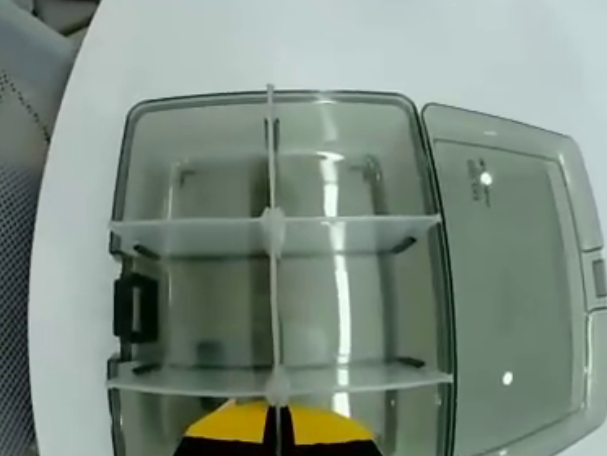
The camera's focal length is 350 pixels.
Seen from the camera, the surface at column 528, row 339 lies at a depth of 12.5 centimeters.
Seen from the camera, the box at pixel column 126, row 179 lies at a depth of 11.3 centimeters.
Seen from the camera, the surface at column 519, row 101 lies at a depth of 19.5 centimeters.
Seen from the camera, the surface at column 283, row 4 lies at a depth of 20.3 centimeters.
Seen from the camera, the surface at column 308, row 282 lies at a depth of 15.1 centimeters.
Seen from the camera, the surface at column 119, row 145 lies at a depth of 16.6 centimeters.
